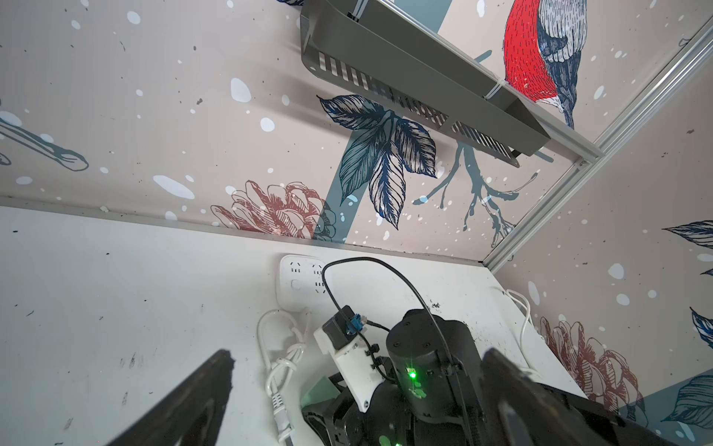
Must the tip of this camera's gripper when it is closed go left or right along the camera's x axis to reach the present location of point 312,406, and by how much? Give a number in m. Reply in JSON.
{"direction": "left", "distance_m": 0.050}

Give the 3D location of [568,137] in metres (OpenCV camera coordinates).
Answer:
(0.499, -0.174, 0.584)

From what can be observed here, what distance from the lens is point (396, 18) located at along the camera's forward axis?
0.338m

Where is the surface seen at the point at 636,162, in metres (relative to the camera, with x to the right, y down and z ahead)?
(0.684, -0.123, 0.606)

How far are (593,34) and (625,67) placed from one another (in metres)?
0.144

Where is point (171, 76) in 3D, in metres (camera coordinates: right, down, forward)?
(-0.263, -0.188, 0.358)

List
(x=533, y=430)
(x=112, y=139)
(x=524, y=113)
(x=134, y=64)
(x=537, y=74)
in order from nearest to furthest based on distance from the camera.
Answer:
(x=533, y=430), (x=134, y=64), (x=112, y=139), (x=524, y=113), (x=537, y=74)

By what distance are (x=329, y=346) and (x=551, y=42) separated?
2.103 ft

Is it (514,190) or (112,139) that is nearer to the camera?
(112,139)

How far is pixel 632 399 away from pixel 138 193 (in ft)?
3.568

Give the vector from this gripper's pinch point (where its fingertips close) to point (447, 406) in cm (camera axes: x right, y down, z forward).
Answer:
(7.4, 8.9, 10.4)

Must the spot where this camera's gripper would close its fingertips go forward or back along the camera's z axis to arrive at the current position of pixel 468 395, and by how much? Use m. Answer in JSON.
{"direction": "forward", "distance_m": 0.095}

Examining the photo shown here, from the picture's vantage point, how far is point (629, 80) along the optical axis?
0.576m

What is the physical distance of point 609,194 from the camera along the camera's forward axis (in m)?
0.642

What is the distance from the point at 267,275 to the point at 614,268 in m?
0.806

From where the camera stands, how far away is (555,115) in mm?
589

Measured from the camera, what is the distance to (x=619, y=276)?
23.51 inches

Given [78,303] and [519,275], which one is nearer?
[78,303]

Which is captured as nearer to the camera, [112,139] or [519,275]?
[112,139]

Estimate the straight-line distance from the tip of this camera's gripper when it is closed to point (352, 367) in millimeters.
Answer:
197

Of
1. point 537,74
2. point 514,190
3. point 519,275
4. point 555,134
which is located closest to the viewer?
point 537,74

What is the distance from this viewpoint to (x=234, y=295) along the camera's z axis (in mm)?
400

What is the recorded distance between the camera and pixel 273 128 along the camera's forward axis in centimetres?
44.2

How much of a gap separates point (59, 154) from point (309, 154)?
0.372m

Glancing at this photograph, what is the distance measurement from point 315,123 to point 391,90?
0.629 ft

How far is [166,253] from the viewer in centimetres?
40.2

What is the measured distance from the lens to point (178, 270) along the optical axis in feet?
1.282
